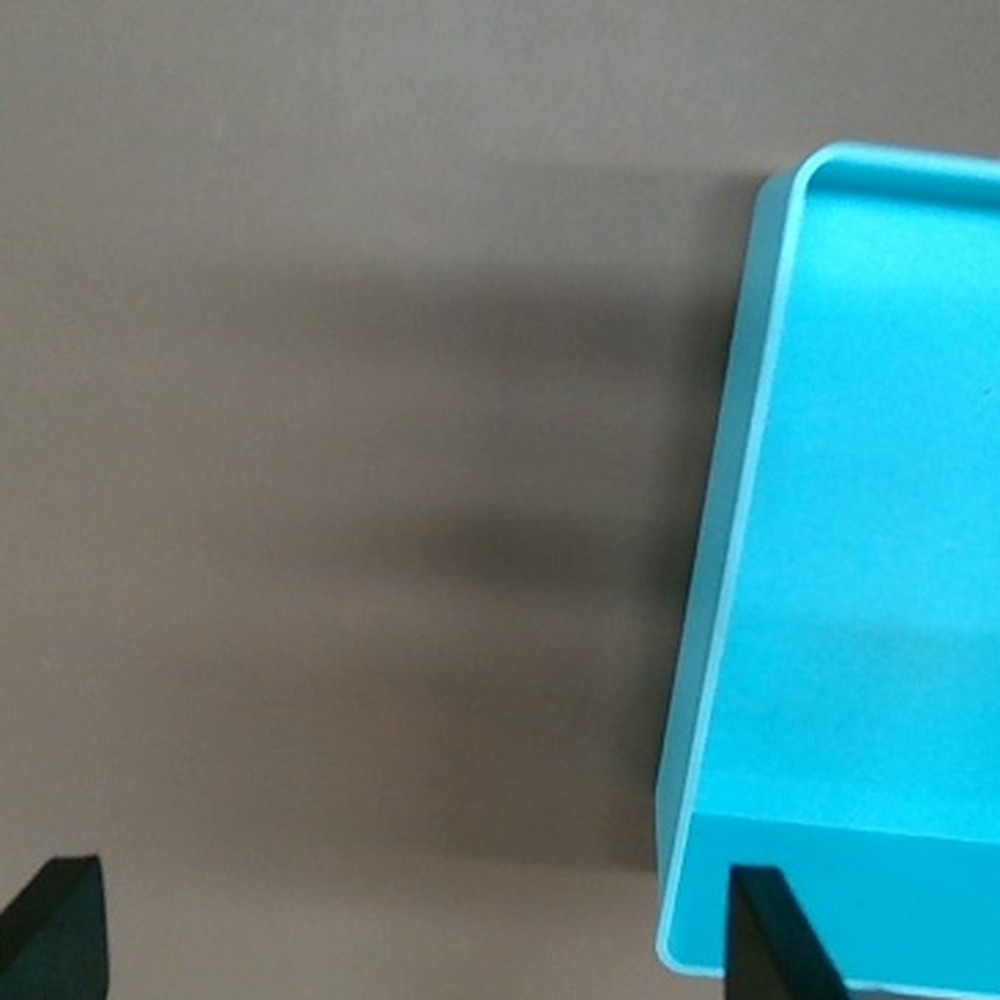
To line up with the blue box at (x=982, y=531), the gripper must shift right.
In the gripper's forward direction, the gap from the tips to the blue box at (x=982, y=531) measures 0.31m.
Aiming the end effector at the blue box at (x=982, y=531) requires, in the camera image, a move up.
